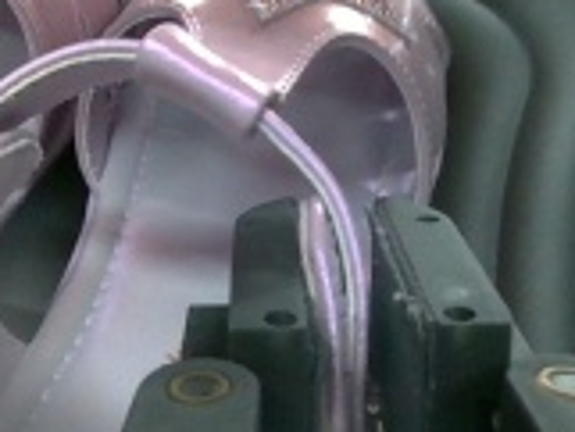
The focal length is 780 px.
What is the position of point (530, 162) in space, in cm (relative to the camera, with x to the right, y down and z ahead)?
(5.9, -1.3, 19.0)

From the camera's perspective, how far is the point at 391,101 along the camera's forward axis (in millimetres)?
161

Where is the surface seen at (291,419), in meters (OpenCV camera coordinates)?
(0.000, 0.022, 0.082)

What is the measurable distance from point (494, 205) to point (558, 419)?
0.12m

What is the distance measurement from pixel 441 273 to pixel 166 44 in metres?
0.05

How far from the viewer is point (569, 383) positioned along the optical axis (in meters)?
0.07

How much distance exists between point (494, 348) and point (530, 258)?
3.95 inches

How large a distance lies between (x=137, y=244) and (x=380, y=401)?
0.254 feet

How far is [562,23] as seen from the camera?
0.710 feet

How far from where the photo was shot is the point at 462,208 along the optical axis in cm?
18.0

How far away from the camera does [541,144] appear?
0.19 meters

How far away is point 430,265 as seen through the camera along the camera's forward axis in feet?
0.29

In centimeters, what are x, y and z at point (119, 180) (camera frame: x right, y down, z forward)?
(-3.5, -0.7, 16.0)

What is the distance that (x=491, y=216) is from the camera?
18.0 centimetres

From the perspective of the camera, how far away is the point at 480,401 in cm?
7.9

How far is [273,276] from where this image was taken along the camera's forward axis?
0.296 feet
